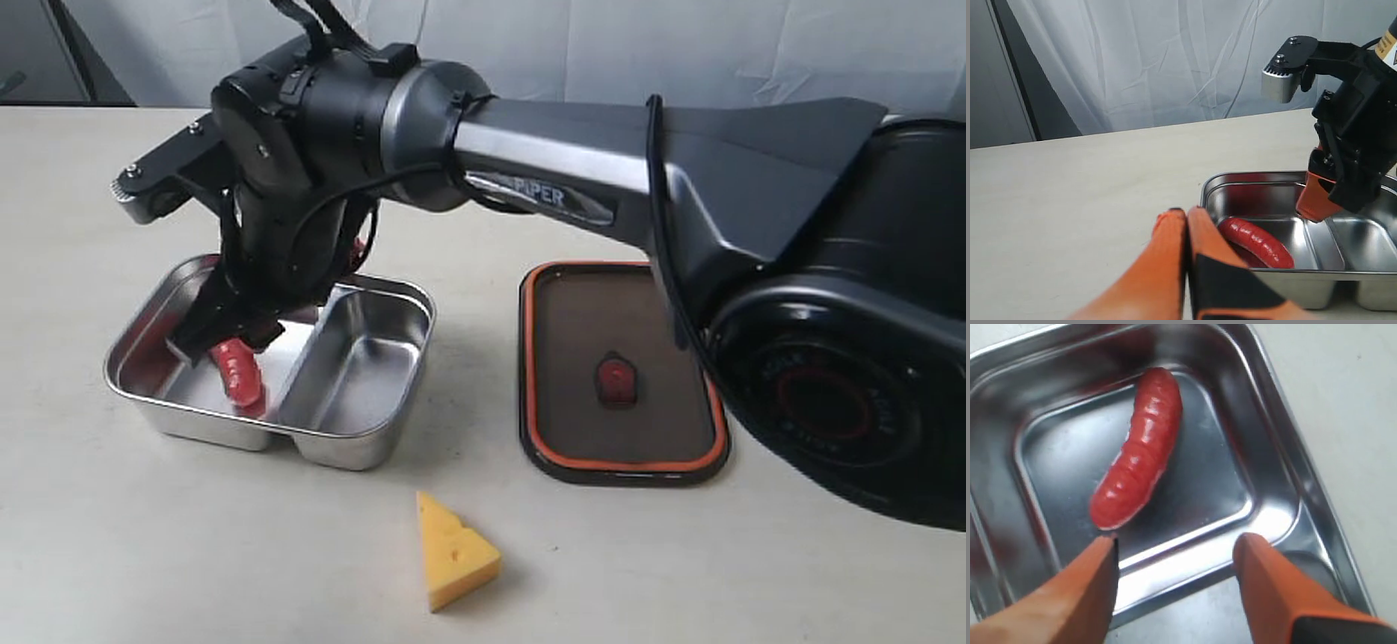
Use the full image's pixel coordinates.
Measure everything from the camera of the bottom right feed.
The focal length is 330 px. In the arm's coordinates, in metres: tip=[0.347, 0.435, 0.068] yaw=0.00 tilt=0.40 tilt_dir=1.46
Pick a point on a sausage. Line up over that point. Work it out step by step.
Sausage: pixel (1140, 451)
Going straight down, the gripper lands at: (1173, 528)
Gap right in the image ~ -0.019 m
Gap up in the image ~ 0.042 m
Image right, in the arm's axes = (cos(yaw), sin(yaw)) = (cos(0.00), sin(0.00)) = (1.000, 0.000)
Image up, in the arm's axes = (-sin(yaw), cos(yaw)) = (0.000, 1.000)
Move = gap right * image right + gap up * image up = -0.019 * (1.000, 0.000) + 0.042 * (0.000, 1.000) = (-0.019, 0.042) m
Target = tip + move = (0.347, 0.435) + (-0.019, 0.042) = (0.328, 0.477) m
Length of the move = sqrt((-0.019)**2 + 0.042**2) = 0.046 m
Lined up already (within 0.02 m)? 0.046 >= 0.02, so no
